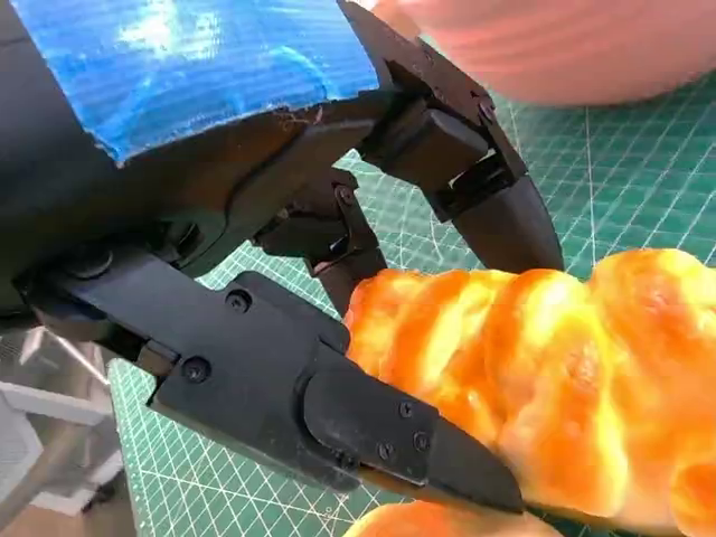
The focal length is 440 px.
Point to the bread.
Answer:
[559,382]

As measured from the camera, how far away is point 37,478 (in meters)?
0.92

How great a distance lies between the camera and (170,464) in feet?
0.76

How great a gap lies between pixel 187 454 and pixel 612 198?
9.29 inches

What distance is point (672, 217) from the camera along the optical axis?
15.7 centimetres

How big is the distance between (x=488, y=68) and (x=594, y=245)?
9.1cm

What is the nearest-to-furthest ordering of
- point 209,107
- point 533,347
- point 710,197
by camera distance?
point 209,107, point 533,347, point 710,197

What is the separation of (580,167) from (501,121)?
0.241 feet

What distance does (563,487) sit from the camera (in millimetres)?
82

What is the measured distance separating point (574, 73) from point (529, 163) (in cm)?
5.3

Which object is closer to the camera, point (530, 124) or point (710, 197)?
point (710, 197)

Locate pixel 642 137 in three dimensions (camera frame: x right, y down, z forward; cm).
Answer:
(12.4, -5.8, 18.9)

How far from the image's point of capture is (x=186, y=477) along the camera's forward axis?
0.715 ft

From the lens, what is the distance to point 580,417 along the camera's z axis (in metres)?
0.09

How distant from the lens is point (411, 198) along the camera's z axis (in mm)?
259

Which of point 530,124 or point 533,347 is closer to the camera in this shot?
point 533,347

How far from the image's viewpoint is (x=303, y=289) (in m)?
0.27

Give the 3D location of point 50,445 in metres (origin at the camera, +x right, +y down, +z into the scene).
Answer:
(-0.657, 0.376, 0.934)
